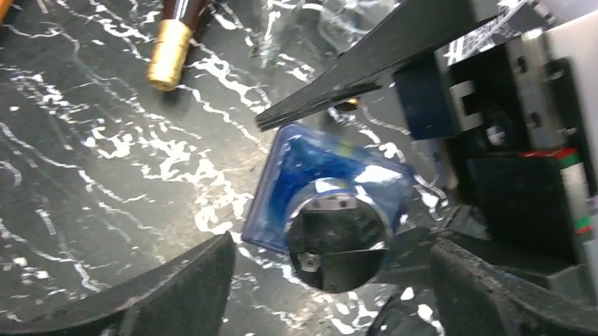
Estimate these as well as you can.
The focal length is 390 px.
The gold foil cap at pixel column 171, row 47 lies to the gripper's left.
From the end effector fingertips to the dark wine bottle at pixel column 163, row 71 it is 29.9 centimetres.
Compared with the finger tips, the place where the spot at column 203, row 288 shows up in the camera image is lower.
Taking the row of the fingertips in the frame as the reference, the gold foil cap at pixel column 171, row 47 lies above it.
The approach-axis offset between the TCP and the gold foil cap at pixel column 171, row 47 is 26.2 centimetres.
